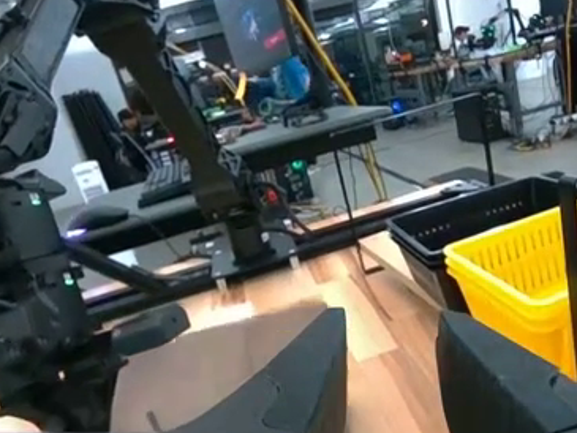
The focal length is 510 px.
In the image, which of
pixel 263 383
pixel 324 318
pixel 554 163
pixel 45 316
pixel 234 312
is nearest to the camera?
pixel 263 383

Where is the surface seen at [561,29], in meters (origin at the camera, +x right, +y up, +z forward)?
(1.829, 1.257, 3.276)

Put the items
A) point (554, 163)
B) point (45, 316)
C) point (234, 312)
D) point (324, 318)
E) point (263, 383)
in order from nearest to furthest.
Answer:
point (263, 383), point (324, 318), point (45, 316), point (234, 312), point (554, 163)

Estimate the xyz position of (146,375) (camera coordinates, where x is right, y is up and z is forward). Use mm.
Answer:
(-146, -166, 546)

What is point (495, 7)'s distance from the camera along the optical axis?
150.59 inches

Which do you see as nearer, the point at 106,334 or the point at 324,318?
the point at 324,318

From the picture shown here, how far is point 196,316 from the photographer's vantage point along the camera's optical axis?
65.9 cm

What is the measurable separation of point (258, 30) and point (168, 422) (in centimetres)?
93.4

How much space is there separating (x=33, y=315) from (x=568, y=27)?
3814 mm

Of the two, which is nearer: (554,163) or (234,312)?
(234,312)

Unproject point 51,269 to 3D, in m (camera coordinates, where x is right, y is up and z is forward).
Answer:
(-0.156, -0.036, 0.358)

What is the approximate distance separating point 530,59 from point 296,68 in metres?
2.83

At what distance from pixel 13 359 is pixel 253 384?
0.28 metres

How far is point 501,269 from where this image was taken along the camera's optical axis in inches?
13.69

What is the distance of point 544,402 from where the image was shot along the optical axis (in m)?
0.06

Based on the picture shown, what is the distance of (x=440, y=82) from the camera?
3962mm

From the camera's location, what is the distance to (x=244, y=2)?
121.2 cm

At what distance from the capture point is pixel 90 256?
725 millimetres

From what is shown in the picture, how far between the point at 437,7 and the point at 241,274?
12.611 feet

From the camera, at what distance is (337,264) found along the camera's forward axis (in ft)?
2.31

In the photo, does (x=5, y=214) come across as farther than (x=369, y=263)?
No

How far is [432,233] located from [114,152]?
10.657 feet

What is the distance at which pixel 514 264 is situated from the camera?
0.35 meters
